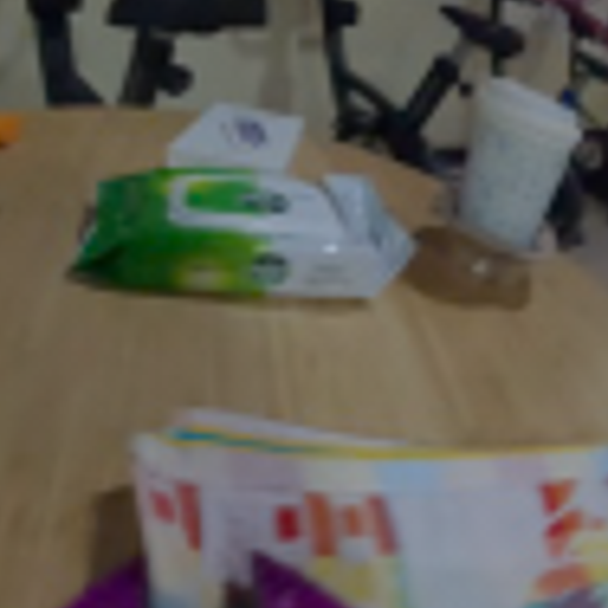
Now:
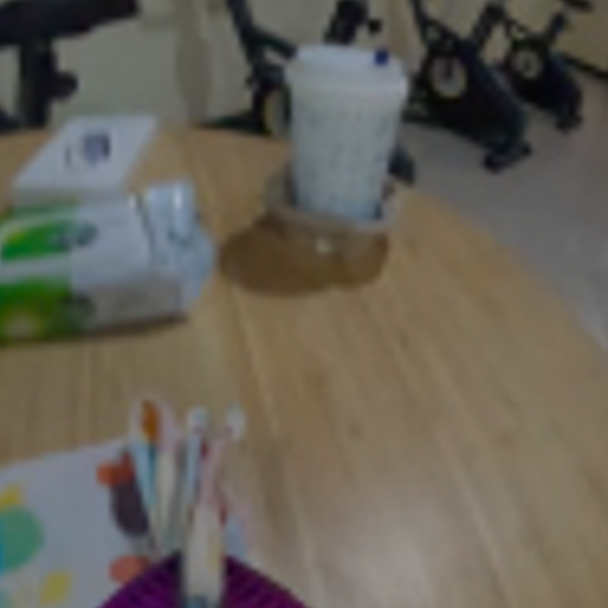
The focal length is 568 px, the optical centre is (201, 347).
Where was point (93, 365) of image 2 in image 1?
[281, 331]
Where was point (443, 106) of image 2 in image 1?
hidden
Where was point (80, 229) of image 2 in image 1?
[269, 195]
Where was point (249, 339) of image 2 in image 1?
[429, 337]
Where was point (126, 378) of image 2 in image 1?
[317, 350]
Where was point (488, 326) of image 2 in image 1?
out of view
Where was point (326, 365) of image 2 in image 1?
[501, 373]
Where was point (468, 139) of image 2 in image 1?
hidden
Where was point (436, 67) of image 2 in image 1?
hidden
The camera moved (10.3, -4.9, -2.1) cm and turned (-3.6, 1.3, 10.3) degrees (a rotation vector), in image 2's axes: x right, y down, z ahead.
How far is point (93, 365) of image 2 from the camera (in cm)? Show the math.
Same point in image 1: (281, 331)
Lens distortion: small
Corrected for the turn = (281, 331) rotated by (3.6, -1.3, -10.3) degrees = (261, 283)
Parallax in x = 261 - 93 = 168 px
Pixels from centre = 261 - 201 = 60 px
Depth = (focal length * move right - pixels from centre * move ahead) / parallax = (568 * 10.3 - 60 * (-2.1)) / 168 = (5850.4 - (-126)) / 168 = 5976.4 / 168 = 35.6 cm
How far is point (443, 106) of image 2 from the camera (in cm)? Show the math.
Same point in image 1: hidden, so can't triangulate
Estimated depth: about 278.2 cm
